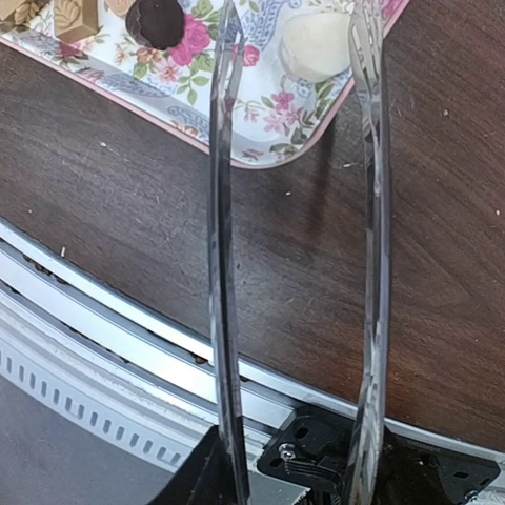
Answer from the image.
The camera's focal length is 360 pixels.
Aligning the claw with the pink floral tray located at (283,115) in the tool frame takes 0.01 m left and 0.08 m up.
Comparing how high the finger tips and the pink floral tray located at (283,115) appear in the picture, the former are lower.
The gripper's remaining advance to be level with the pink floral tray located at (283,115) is 0.10 m.
